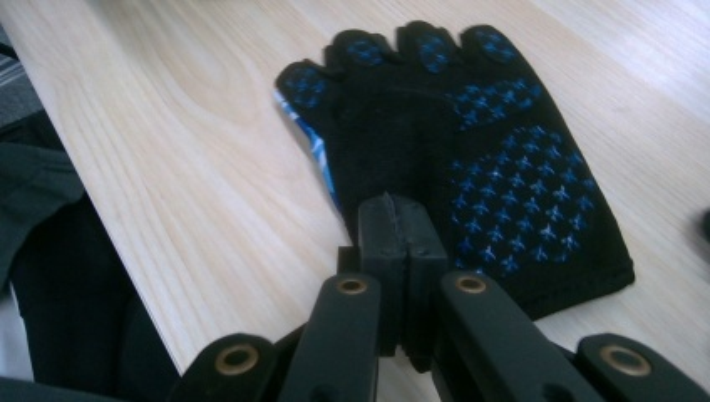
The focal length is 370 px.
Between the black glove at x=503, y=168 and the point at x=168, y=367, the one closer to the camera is the black glove at x=503, y=168.
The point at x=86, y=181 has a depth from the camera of 0.133 m.
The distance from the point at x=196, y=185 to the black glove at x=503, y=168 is 0.107 m.
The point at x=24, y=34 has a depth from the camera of 0.165 m.
